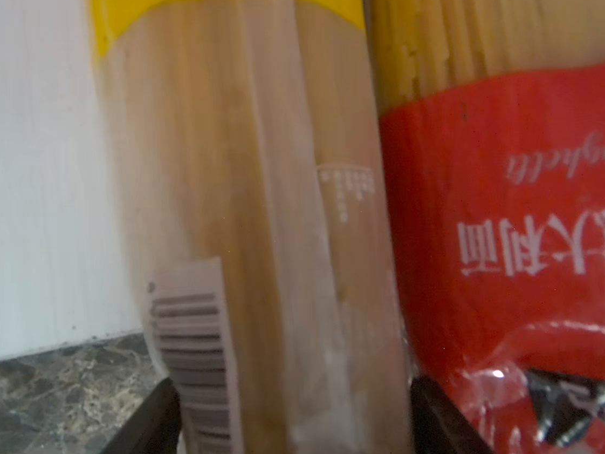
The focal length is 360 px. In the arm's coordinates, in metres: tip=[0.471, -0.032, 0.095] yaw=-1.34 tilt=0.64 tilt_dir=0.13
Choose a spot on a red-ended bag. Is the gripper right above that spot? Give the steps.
Red-ended bag: pixel (537, 190)
Where the gripper would land: (290, 396)
Gap right in the image: about 0.051 m
Gap up in the image: about 0.047 m
Image right, in the arm's axes = (cos(yaw), sin(yaw)) = (cos(-1.34), sin(-1.34)) = (0.229, -0.973)
Image up, in the arm's axes = (-sin(yaw), cos(yaw)) = (0.973, 0.229)
Move = gap right * image right + gap up * image up = 0.051 * (0.229, -0.973) + 0.047 * (0.973, 0.229) = (0.057, -0.039) m
Goal = tip + move = (0.471, -0.032) + (0.057, -0.039) = (0.528, -0.071) m
Length of the move = sqrt(0.057^2 + (-0.039)^2) = 0.069 m
Lined up (within 0.02 m)? 0.069 >= 0.02, so no
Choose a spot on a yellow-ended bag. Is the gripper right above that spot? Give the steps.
Yellow-ended bag: pixel (257, 190)
Where the gripper would land: (290, 396)
Gap right in the image: about -0.009 m
Gap up in the image: about 0.045 m
Image right, in the arm's axes = (cos(yaw), sin(yaw)) = (cos(-1.34), sin(-1.34)) = (0.229, -0.973)
Image up, in the arm's axes = (-sin(yaw), cos(yaw)) = (0.973, 0.229)
Move = gap right * image right + gap up * image up = -0.009 * (0.229, -0.973) + 0.045 * (0.973, 0.229) = (0.042, 0.019) m
Goal = tip + move = (0.471, -0.032) + (0.042, 0.019) = (0.513, -0.013) m
Length of the move = sqrt(0.042^2 + 0.019^2) = 0.046 m
Lined up (within 0.02 m)? 0.046 >= 0.02, so no
